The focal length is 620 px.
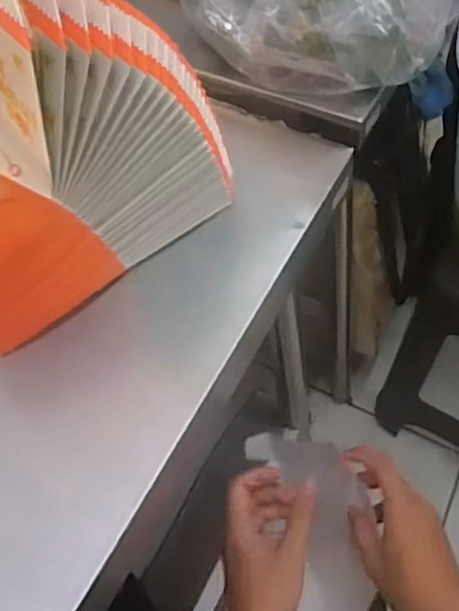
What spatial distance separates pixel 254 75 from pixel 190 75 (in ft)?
0.53

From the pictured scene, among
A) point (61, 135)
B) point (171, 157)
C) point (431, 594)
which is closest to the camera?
point (61, 135)

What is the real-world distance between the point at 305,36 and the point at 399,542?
467mm

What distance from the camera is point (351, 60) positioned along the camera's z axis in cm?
54.5

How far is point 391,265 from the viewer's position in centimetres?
98.2

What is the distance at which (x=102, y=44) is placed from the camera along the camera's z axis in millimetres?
373

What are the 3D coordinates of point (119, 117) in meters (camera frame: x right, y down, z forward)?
(-0.072, -0.127, 0.409)

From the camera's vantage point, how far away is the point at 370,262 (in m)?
0.94

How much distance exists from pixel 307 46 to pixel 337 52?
39 millimetres

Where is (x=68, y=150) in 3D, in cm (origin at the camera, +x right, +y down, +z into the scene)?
(-10.3, -10.2, 40.5)

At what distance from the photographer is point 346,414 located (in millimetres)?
1257

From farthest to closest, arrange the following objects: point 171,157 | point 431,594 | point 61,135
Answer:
point 431,594 > point 171,157 > point 61,135

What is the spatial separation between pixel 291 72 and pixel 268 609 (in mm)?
470

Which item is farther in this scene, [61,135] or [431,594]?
[431,594]

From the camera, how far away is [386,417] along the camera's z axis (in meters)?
1.22

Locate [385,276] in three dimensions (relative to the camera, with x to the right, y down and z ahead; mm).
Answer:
(256, -49, 988)

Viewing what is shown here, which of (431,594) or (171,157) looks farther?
(431,594)

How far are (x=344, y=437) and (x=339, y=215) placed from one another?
571 mm

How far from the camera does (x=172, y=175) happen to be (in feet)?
1.55

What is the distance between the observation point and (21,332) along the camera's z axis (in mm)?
494

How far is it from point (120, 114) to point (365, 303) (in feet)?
2.21

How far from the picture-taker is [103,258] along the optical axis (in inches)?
19.28
